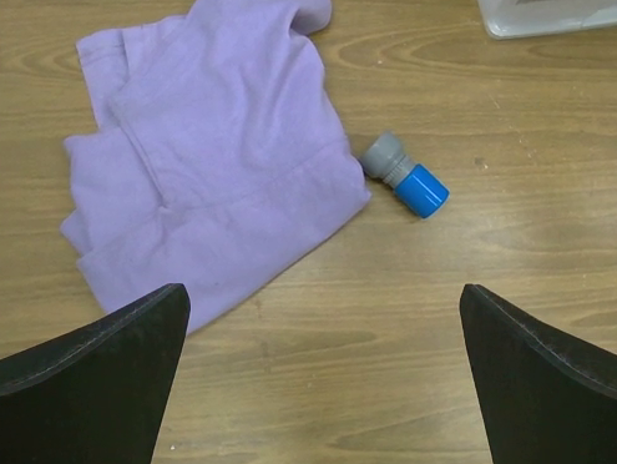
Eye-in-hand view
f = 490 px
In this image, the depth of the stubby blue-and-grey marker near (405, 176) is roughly 0.334 m.
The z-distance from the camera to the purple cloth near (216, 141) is 0.329 m.
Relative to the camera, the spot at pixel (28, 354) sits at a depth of 0.096 m.
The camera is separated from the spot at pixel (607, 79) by 0.374 m.
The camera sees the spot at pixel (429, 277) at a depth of 0.352 m.
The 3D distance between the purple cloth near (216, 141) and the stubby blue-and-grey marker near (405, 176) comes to 0.130 m.
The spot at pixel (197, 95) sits 0.337 m from the camera.
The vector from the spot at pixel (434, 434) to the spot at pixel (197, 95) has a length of 0.288 m.
